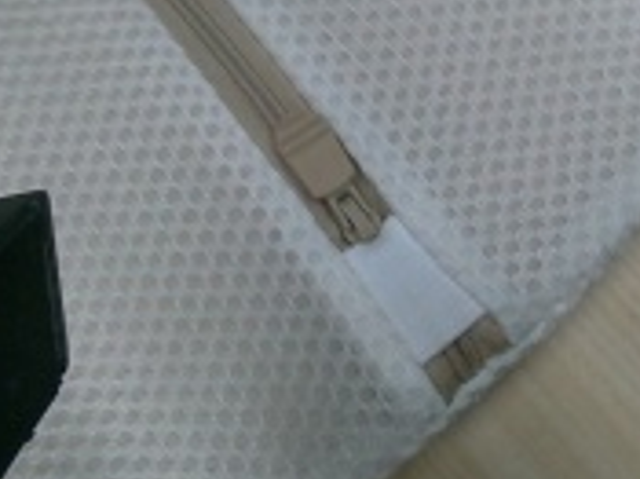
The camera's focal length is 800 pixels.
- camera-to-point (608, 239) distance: 0.148 meters.
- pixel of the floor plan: No floor plan visible.
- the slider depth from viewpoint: 0.151 meters.
